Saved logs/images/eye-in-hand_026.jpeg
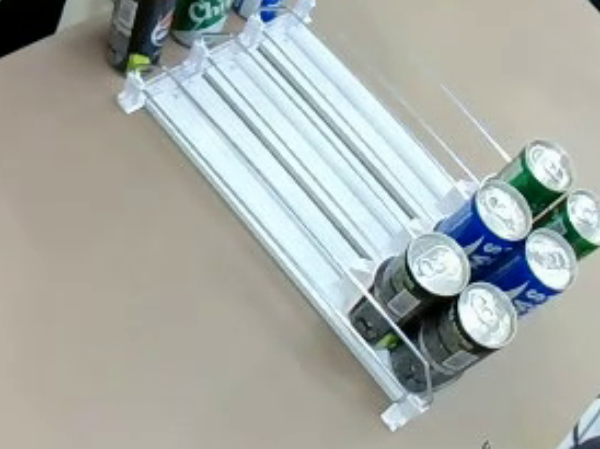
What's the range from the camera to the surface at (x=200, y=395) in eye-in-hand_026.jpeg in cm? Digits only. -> 60.1
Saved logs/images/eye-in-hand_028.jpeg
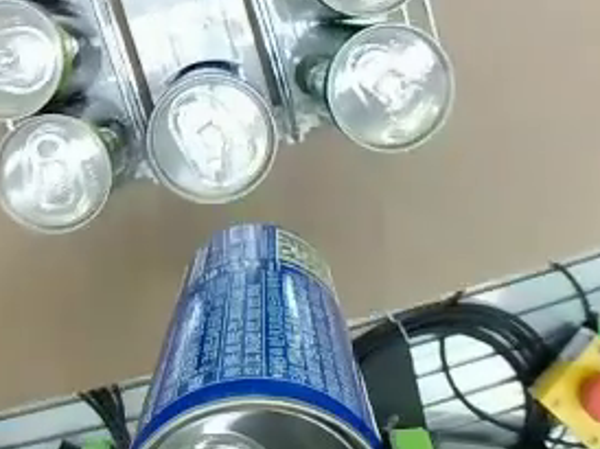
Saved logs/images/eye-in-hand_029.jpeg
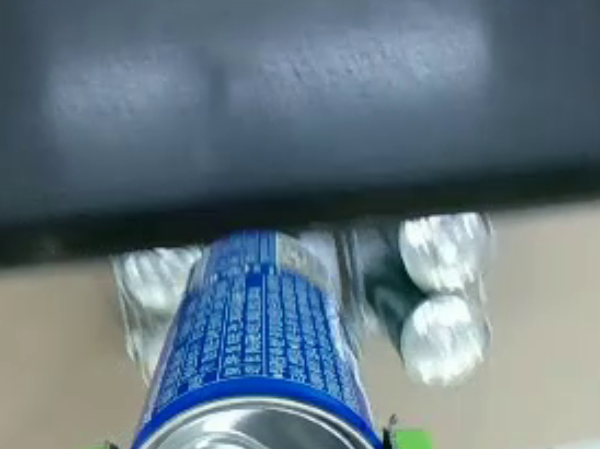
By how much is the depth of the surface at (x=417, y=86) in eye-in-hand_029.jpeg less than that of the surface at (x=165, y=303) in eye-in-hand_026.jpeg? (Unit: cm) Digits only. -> 26.9
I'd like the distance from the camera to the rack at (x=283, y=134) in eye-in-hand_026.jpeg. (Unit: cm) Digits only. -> 74.1
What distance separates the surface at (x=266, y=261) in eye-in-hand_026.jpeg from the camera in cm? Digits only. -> 67.6
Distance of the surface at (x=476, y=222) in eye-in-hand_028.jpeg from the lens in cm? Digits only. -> 48.4
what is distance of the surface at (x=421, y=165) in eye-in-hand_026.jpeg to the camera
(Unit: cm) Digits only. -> 78.7
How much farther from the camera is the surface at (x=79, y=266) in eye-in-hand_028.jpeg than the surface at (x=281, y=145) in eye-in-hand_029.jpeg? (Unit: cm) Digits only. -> 10.7
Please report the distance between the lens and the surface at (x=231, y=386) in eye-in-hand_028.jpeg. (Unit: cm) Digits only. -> 14.2
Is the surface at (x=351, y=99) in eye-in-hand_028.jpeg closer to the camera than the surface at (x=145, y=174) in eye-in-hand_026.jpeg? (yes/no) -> Yes
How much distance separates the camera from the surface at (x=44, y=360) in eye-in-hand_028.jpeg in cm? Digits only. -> 47.8
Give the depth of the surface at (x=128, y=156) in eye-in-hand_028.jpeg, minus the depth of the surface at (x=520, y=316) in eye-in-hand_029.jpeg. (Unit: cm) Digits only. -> -15.7
